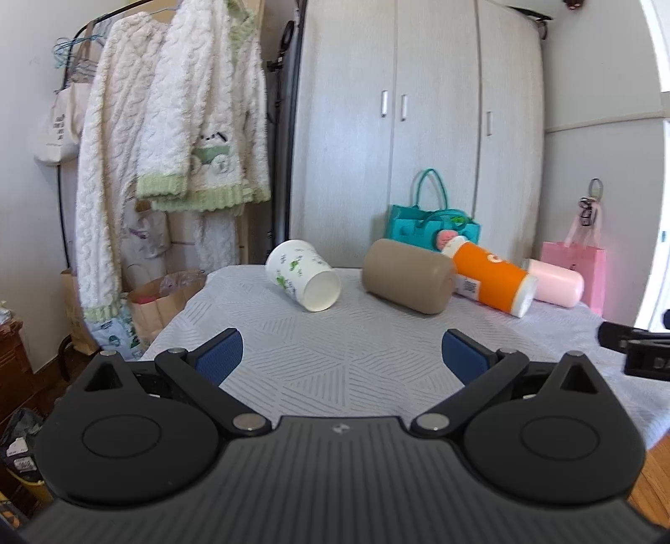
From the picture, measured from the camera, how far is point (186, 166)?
590 millimetres

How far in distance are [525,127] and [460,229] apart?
2.075ft

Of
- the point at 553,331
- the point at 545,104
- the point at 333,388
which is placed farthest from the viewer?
the point at 545,104

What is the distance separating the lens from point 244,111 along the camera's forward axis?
2.828 feet

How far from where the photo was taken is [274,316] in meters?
0.339

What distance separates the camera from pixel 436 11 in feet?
2.959

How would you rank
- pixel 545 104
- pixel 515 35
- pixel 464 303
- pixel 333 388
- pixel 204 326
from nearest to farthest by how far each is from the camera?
pixel 333 388, pixel 204 326, pixel 464 303, pixel 515 35, pixel 545 104

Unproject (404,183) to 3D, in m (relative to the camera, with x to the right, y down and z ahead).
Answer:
(0.234, -0.264, 1.083)

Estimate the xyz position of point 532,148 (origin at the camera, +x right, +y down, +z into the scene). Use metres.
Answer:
(0.830, -0.466, 1.092)

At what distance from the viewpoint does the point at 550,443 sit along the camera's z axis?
0.044m

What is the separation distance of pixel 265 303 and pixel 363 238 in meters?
0.787

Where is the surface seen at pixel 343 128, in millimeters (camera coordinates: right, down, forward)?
(15, -443, 1013)

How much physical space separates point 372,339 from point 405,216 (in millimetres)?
752

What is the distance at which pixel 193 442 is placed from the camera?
4.9 centimetres

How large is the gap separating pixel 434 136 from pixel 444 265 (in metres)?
0.857

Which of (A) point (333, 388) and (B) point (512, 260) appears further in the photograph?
(B) point (512, 260)

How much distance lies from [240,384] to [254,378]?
0.045 ft

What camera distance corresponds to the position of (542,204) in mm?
1164

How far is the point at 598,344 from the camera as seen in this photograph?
0.285m

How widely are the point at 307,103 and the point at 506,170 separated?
81.6cm

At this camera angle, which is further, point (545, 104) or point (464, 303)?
point (545, 104)

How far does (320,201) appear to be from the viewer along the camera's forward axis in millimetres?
1073
